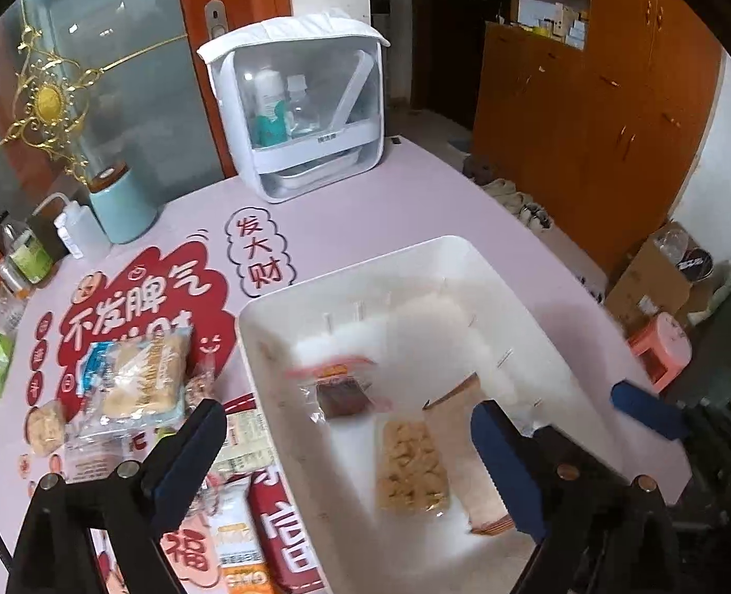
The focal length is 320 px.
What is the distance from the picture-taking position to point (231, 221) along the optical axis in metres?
0.491

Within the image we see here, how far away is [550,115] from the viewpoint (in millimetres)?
1340

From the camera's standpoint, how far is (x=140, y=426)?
9.53 inches

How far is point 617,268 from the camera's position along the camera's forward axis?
133.1 centimetres

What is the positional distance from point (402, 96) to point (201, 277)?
10.328 feet

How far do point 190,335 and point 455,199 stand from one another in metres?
0.460

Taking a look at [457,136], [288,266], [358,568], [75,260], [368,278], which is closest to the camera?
[358,568]

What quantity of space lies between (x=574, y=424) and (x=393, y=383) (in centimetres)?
18.6

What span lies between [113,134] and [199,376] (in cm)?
52.8

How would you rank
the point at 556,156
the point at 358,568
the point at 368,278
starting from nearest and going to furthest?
the point at 358,568
the point at 368,278
the point at 556,156

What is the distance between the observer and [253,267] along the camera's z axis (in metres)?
0.424

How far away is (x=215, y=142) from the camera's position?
552 mm

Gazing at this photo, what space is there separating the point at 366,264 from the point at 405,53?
3.135 m

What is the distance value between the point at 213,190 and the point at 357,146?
29.4cm

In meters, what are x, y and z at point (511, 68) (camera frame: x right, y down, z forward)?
(0.876, -1.347, 1.384)

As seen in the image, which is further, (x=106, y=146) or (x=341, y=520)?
(x=106, y=146)

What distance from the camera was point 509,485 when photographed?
7.5 centimetres

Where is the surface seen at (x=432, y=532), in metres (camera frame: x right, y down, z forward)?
(0.064, 0.206, 0.222)

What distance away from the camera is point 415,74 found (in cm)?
256.8

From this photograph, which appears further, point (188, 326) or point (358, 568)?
point (188, 326)

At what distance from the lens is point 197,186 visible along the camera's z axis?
1.989ft

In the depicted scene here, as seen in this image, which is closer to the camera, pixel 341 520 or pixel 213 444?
pixel 213 444

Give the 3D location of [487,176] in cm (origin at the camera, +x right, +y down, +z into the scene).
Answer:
(78.2, -77.6, 184.8)
